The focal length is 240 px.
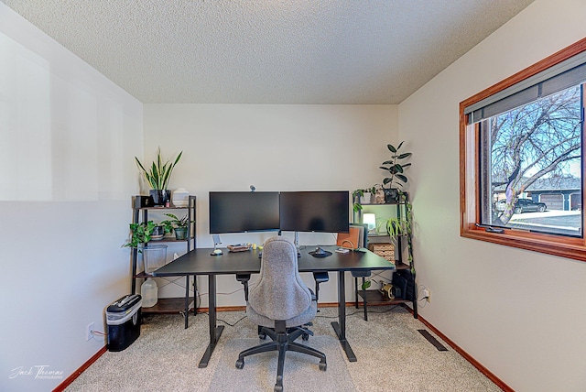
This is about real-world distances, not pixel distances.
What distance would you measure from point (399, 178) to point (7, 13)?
346cm

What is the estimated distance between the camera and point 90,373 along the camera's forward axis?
192cm

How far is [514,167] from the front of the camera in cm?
178

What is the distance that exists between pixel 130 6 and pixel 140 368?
2.60m

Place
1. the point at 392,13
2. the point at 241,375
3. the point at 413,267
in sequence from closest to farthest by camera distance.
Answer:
the point at 392,13, the point at 241,375, the point at 413,267

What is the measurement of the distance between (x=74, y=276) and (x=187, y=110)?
206cm

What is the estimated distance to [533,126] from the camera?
5.38ft

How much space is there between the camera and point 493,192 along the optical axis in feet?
6.33

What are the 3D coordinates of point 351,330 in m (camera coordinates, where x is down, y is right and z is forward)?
(1.38, 0.60, 2.48)

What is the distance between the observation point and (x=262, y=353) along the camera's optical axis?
2.12 meters

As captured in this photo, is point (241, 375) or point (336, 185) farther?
point (336, 185)

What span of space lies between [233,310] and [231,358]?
0.91m

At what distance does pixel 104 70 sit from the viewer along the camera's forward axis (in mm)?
2227

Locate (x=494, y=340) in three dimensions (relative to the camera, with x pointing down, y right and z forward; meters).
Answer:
(1.05, 1.47, 1.75)

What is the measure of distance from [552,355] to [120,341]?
3.17m

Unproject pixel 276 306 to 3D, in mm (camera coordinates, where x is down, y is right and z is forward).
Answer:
(774, -119, 1696)

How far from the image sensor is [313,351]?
1.93m

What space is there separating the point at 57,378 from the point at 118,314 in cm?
52

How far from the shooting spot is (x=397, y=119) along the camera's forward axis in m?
3.15

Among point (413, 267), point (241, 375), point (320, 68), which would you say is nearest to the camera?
point (241, 375)

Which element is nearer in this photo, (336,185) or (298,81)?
(298,81)

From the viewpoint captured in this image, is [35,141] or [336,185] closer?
[35,141]

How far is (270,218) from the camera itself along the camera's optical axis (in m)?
2.63
